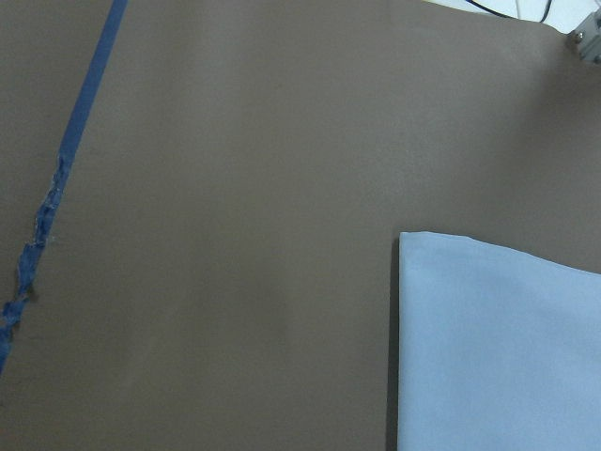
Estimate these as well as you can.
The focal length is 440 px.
camera to the point at <397, 323> distance pls
=> 26.5 cm
does the point at <300, 247> sit further than 40 cm away from the lens
(Y/N)
=> N
I'm wondering how far the point at <147, 133> is from the point at <205, 158>.
=> 4.0 cm
